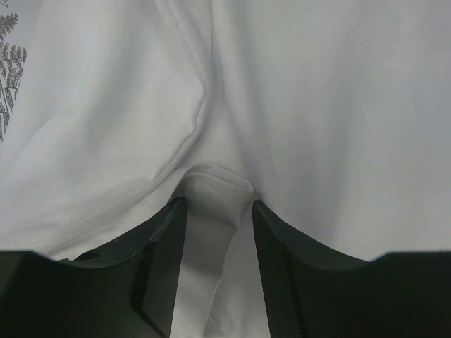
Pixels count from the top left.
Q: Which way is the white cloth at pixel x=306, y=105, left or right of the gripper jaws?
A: right
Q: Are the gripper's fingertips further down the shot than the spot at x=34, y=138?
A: yes
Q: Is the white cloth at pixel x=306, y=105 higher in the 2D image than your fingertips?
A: yes
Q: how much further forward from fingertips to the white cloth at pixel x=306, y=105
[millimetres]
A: 34 mm
